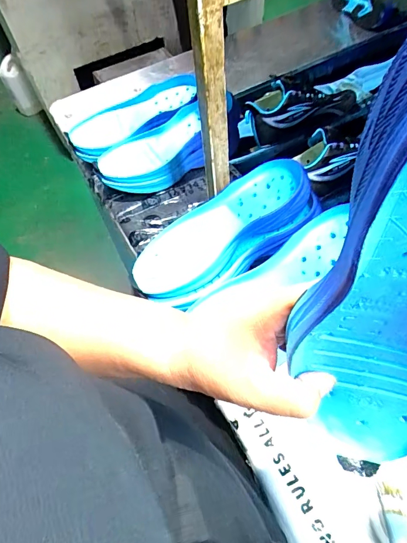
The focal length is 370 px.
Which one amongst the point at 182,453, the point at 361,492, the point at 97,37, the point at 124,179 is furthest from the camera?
the point at 97,37

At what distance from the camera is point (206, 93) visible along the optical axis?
40.3cm

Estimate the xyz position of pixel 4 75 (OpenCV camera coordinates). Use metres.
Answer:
(-1.083, -1.067, 2.008)

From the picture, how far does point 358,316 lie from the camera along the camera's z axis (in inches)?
7.10

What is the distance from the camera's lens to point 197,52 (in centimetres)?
38.1

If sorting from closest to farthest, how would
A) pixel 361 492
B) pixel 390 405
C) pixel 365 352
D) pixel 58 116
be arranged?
pixel 365 352 → pixel 390 405 → pixel 361 492 → pixel 58 116

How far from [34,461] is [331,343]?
0.499ft

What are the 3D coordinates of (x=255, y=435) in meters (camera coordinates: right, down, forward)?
(0.058, 0.185, 0.415)

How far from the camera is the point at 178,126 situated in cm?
66.4

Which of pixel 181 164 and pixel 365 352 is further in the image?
pixel 181 164

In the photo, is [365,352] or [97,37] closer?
[365,352]

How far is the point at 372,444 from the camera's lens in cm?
24.3

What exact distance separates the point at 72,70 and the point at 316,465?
173.0cm

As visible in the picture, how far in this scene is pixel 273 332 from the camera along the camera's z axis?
0.218 metres

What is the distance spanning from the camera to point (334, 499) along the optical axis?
0.369m

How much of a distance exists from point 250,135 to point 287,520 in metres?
0.725

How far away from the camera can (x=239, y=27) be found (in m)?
0.938

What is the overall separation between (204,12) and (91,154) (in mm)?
386

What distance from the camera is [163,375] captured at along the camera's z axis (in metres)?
0.252

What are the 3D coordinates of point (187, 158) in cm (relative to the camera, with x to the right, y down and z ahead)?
(-2.8, -19.8, 64.3)

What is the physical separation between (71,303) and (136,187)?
0.380 meters

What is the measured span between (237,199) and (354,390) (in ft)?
1.091

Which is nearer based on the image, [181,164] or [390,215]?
[390,215]
